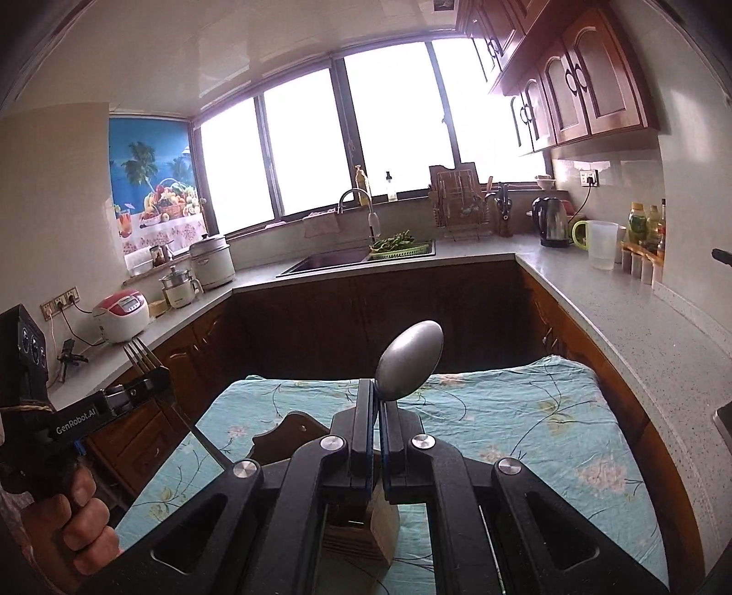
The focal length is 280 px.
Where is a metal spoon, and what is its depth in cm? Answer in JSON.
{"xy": [407, 362], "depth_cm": 9.9}
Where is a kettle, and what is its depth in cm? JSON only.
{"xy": [550, 215], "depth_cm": 97.0}
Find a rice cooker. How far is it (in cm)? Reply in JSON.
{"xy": [209, 252], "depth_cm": 136.1}
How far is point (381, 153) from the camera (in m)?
1.503
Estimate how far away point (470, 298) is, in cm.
110.0
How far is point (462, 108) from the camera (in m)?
1.293
